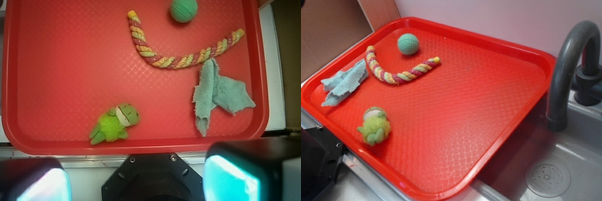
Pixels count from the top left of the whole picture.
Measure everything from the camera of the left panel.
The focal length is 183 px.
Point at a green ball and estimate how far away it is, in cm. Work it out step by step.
Location: (183, 8)
Edge pixels: (170, 8), (197, 8)
Apparent size = 197 - 170 = 27 px
Physical size ≈ 4.1 cm
Depth = focal length × physical size / apparent size = 183 × 4.1 / 27 = 27.8 cm
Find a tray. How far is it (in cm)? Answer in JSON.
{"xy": [42, 44], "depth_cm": 28.3}
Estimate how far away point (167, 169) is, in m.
0.25
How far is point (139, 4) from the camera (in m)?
0.29
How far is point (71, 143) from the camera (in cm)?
26.9
